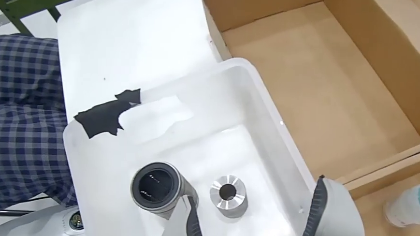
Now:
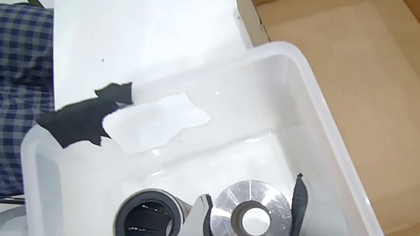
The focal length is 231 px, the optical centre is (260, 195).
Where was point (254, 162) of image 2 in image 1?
[229, 147]
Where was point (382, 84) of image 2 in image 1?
[322, 84]
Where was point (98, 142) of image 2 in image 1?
[115, 133]
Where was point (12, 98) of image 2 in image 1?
[21, 115]
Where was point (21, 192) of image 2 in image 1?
[28, 198]
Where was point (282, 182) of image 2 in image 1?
[252, 162]
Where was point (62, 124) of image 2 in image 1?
[91, 119]
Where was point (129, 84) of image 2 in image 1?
[138, 90]
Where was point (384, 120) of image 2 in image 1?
[324, 109]
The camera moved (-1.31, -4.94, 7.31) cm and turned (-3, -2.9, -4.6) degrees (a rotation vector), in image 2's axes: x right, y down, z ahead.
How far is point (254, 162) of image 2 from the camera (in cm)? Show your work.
Match in image 1: (229, 147)
Lens distortion: small
With the camera's turn undone = (229, 147) rotated by (3, 2.9, 4.6) degrees = (245, 133)
Parallax in y = 133 − 162 = -29 px
Pixels from centre = 133 − 195 = -62 px
Depth = (focal length × move down − pixels from centre × move ahead) ÷ parallax = (231 × (-4.94) − (-62) × 7.31) ÷ (-29) = (-1141.14 − (-453.22)) ÷ (-29) = -687.92 ÷ (-29) = 23.7 cm
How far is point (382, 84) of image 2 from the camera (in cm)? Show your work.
Match in image 1: (322, 84)
Lens distortion: too large to triangulate
Estimated depth ≈ 24.1 cm
